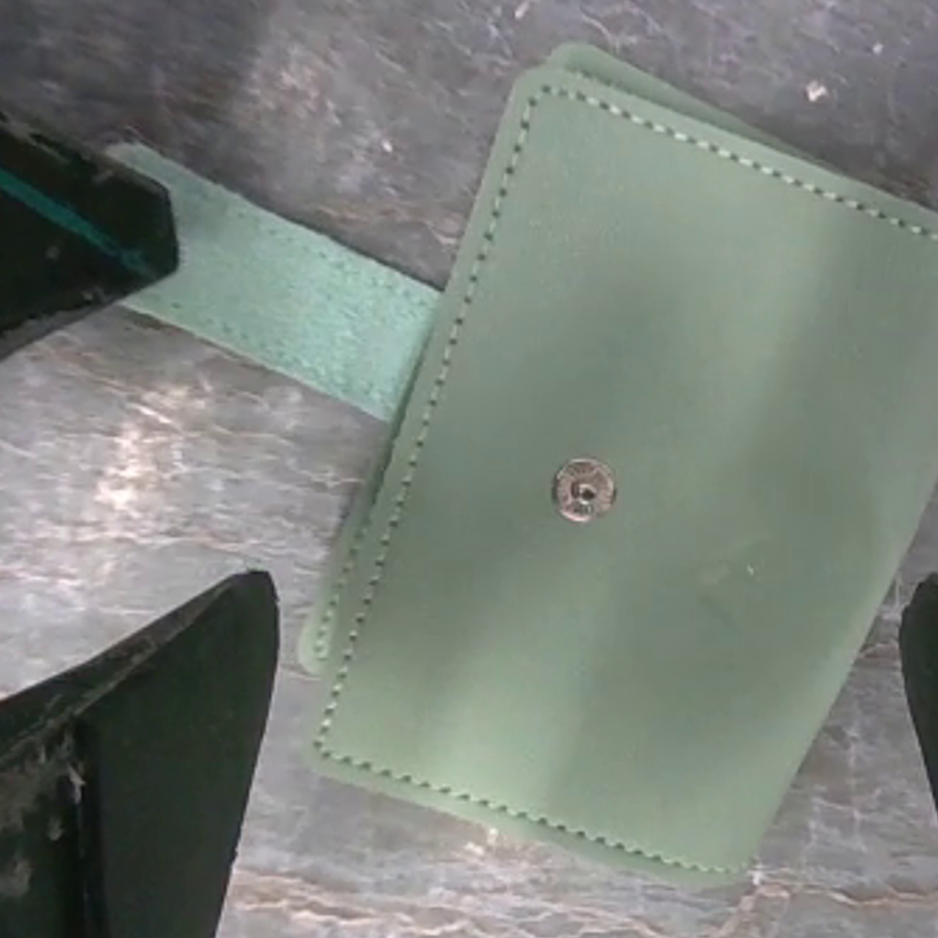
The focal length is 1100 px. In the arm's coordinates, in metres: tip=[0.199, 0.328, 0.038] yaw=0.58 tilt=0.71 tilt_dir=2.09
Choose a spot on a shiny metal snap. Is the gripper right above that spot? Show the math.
Shiny metal snap: pixel (586, 491)
Where the gripper would land: (581, 565)
Offset right in the image: about 0.001 m
Offset up in the image: about 0.011 m
Image right, in the arm's axes = (cos(yaw), sin(yaw)) = (cos(0.58), sin(0.58)) = (0.836, 0.548)
Image up, in the arm's axes = (-sin(yaw), cos(yaw)) = (-0.548, 0.836)
Move = offset right * image right + offset up * image up = 0.001 * (0.836, 0.548) + 0.011 * (-0.548, 0.836) = (-0.005, 0.010) m
Goal = tip + move = (0.199, 0.328) + (-0.005, 0.010) = (0.194, 0.338) m
Length of the move = sqrt((-0.005)^2 + 0.010^2) = 0.011 m
Lined up (within 0.02 m)? 0.011 < 0.02, so yes
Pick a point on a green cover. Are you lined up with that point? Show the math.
Green cover: pixel (679, 303)
Where the gripper would land: (581, 565)
Offset right in the image: about 0.015 m
Offset up in the image: about 0.039 m
Image right, in the arm's axes = (cos(yaw), sin(yaw)) = (cos(0.58), sin(0.58)) = (0.836, 0.548)
Image up, in the arm's axes = (-sin(yaw), cos(yaw)) = (-0.548, 0.836)
Move = offset right * image right + offset up * image up = 0.015 * (0.836, 0.548) + 0.039 * (-0.548, 0.836) = (-0.009, 0.041) m
Goal = tip + move = (0.199, 0.328) + (-0.009, 0.041) = (0.190, 0.369) m
Length of the move = sqrt((-0.009)^2 + 0.041^2) = 0.042 m
Lined up (within 0.02 m)? 0.042 >= 0.02, so no
